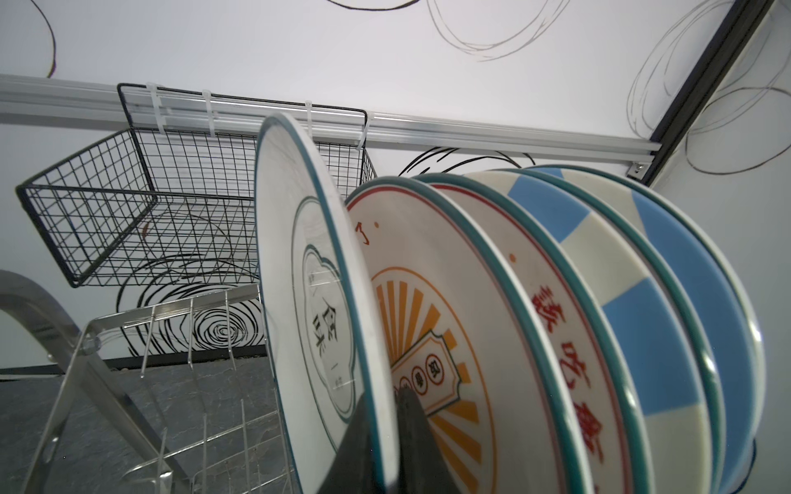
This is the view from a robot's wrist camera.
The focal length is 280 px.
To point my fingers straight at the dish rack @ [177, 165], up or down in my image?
up

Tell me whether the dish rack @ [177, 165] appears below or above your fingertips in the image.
Above.

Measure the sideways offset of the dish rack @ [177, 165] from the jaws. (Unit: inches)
left by 10.1

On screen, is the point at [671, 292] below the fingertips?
Nope.

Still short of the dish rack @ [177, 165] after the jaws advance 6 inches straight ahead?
Yep.

